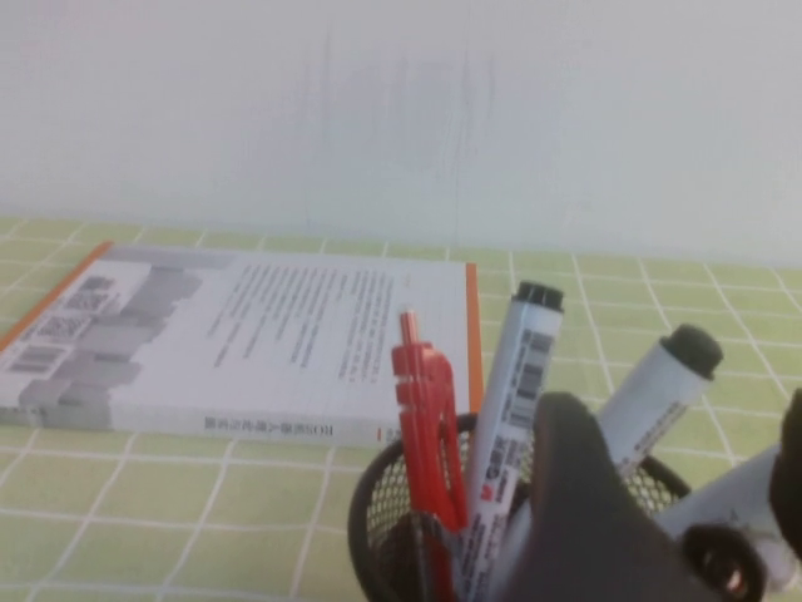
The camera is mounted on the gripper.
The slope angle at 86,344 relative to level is 1 deg.
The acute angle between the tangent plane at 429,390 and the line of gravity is 32 deg.
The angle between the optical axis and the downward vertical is 63 deg.
